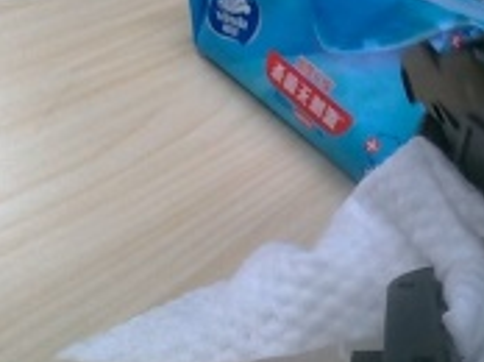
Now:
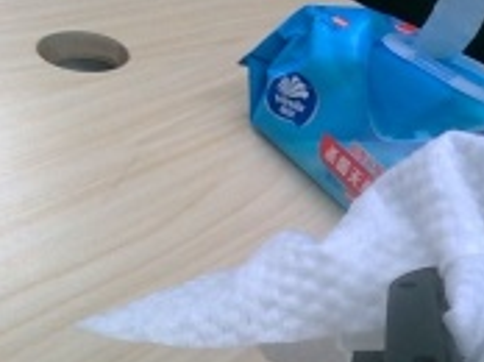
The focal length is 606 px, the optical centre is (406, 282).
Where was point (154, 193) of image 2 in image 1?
[90, 121]
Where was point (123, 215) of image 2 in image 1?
[57, 144]
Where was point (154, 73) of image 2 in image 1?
out of view
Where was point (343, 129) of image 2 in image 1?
[289, 44]
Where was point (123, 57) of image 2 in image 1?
out of view
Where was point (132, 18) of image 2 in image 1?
out of view
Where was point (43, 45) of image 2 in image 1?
out of view
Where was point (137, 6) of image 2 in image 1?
out of view
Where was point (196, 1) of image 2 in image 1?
out of view
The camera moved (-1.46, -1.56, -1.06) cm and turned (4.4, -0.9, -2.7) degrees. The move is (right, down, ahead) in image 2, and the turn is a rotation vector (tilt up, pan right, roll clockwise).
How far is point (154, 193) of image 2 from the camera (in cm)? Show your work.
In image 1: (90, 121)
Lens distortion: small
Without the rotation = (90, 121) rotated by (-4.4, 0.9, 2.7) degrees = (114, 157)
Shift in x = 114 - 154 = -40 px
Pixels from centre = 114 - 406 = -292 px
Depth = (focal length * move right - pixels from centre * move ahead) / shift = (606 * (-1.46) - (-292) * (-1.06)) / (-40) = (-884.76 - 309.52) / (-40) = -1194.28 / (-40) = 29.9 cm
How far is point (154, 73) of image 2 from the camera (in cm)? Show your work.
In image 1: out of view, so can't triangulate
Depth: about 36.2 cm
